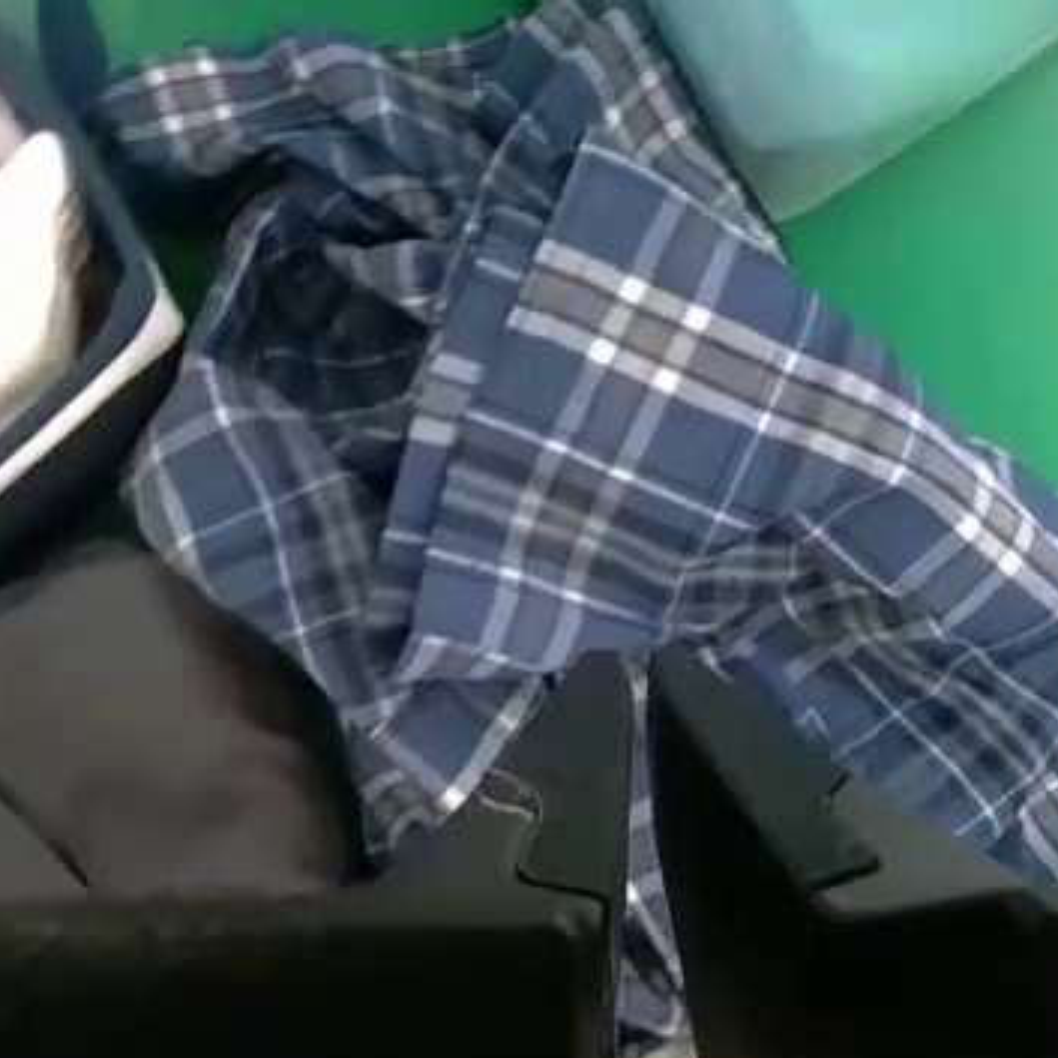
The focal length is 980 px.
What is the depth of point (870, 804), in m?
0.071
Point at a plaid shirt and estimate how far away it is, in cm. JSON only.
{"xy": [537, 445], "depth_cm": 26.1}
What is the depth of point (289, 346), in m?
0.316
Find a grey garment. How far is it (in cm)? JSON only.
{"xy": [58, 750], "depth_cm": 30.3}
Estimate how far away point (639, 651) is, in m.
0.269
